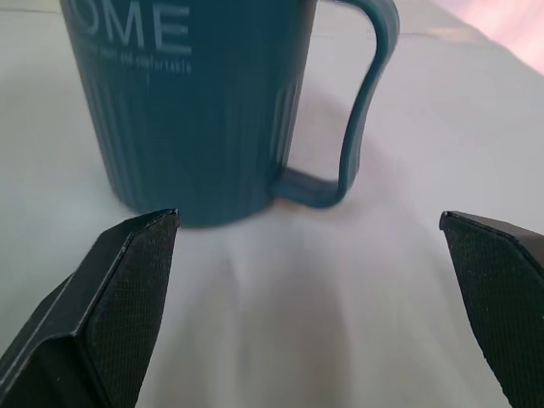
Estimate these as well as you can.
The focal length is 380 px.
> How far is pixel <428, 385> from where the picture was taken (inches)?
Roughly 4.4 in.
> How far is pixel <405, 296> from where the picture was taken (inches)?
Roughly 5.3 in.
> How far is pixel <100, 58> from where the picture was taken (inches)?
Roughly 4.1 in.
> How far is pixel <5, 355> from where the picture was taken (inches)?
Roughly 2.1 in.
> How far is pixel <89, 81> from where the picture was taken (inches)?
Roughly 4.5 in.
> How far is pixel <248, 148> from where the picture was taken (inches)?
Roughly 5.1 in.
